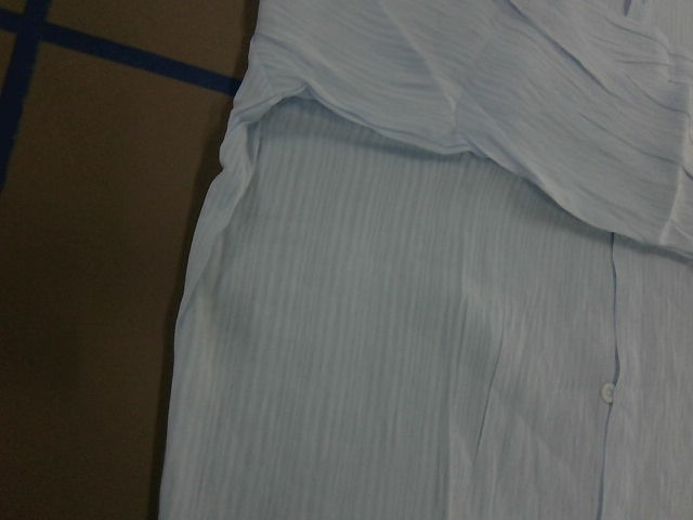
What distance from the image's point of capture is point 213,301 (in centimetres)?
23.5

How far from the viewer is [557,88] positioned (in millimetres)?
332

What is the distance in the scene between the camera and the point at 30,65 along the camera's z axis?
220mm

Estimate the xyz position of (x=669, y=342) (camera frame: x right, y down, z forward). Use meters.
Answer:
(0.219, 0.054, 0.341)

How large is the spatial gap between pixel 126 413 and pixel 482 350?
18.4 centimetres

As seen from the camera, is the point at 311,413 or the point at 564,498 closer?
the point at 311,413

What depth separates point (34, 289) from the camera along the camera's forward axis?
8.23 inches

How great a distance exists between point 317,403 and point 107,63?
0.188 meters

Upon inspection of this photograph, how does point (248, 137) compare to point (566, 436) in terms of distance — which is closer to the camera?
point (248, 137)

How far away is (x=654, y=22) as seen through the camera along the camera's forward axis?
0.380m

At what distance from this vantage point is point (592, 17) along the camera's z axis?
355 mm

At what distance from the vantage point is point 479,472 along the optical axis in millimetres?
273

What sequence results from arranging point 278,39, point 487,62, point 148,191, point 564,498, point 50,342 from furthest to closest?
point 487,62, point 564,498, point 278,39, point 148,191, point 50,342

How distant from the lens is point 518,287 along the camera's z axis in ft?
0.988

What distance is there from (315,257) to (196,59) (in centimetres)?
11.4

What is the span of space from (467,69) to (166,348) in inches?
9.19

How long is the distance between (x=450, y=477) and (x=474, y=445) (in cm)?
2.2

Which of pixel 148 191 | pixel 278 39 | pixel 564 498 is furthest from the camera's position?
pixel 564 498

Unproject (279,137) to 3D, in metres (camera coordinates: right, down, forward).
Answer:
(-0.034, -0.064, 0.257)

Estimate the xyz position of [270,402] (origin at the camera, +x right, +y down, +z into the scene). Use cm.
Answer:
(-3.7, 6.6, 23.9)

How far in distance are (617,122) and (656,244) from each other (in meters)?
0.088

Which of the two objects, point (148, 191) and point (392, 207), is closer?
point (148, 191)

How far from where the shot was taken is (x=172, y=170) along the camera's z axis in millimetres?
237
